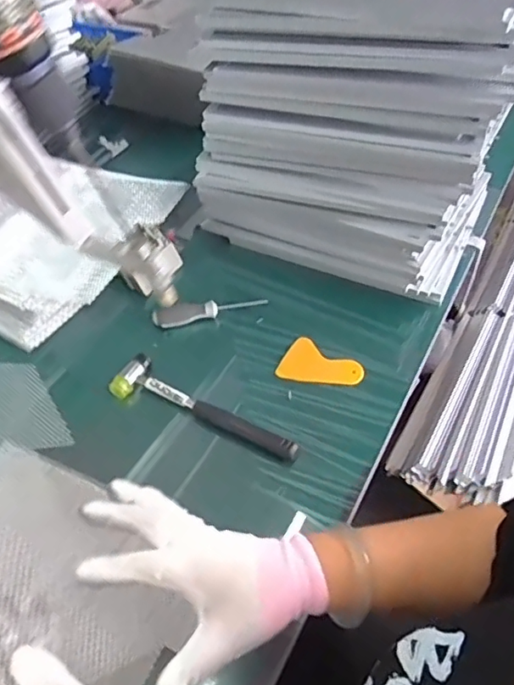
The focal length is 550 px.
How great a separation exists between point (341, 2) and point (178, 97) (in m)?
0.529

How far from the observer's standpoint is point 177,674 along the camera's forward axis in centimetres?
36.6

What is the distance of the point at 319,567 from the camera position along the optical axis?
425 millimetres

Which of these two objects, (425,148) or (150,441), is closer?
(425,148)

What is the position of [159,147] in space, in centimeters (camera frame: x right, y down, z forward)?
(-22.8, -45.7, 126.7)

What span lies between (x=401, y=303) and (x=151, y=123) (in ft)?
2.598

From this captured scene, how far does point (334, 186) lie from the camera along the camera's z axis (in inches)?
26.91

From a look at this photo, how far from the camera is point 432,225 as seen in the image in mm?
657

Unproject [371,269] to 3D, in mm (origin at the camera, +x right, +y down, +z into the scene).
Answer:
(157, -102, 754)

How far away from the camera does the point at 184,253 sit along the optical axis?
2.932 ft

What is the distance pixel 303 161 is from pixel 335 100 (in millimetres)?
91

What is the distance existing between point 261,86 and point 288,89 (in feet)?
0.107

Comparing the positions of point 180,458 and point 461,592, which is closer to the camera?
point 461,592

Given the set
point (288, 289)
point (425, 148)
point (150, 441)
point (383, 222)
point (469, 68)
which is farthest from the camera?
point (150, 441)

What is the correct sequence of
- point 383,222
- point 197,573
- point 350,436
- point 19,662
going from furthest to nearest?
1. point 350,436
2. point 383,222
3. point 197,573
4. point 19,662

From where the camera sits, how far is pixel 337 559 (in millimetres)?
432

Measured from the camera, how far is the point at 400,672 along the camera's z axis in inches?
13.14

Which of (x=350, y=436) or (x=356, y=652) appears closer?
(x=356, y=652)

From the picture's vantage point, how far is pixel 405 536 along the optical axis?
0.448m

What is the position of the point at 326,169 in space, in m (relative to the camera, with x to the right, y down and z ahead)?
(0.086, -0.215, 0.675)

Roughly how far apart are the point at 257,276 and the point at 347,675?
555 mm

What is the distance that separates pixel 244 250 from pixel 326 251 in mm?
148

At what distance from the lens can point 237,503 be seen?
124.7 cm
